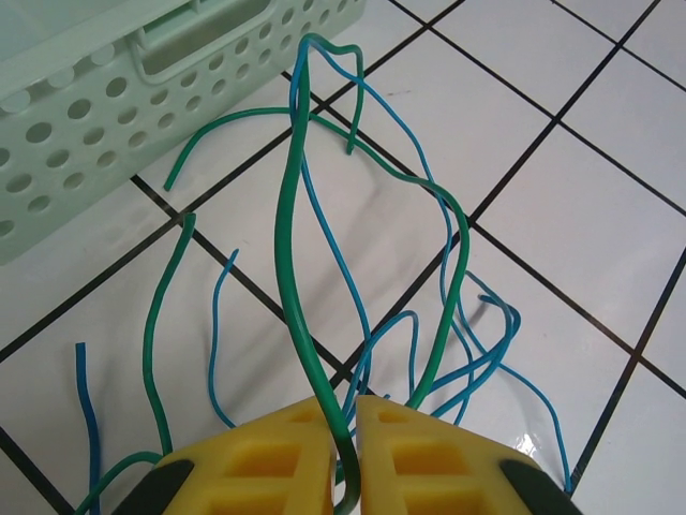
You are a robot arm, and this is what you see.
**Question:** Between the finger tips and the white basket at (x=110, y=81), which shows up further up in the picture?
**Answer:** The white basket at (x=110, y=81)

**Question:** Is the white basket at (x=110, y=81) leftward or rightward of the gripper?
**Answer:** Left

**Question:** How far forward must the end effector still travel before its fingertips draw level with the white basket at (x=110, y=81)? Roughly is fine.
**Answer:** Approx. 9 cm

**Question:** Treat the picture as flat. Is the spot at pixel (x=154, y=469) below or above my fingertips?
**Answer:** Below

